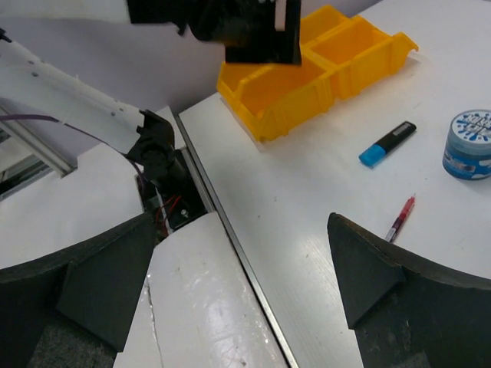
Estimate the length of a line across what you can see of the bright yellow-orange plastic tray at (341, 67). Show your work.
Real span ~ 34.3 cm
Edges: (234, 110), (377, 29)
Span in the image = sqrt((377 - 234)**2 + (110 - 29)**2) = 164 px
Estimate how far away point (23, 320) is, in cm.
6.5
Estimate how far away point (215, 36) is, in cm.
36.9
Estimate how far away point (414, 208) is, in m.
0.406
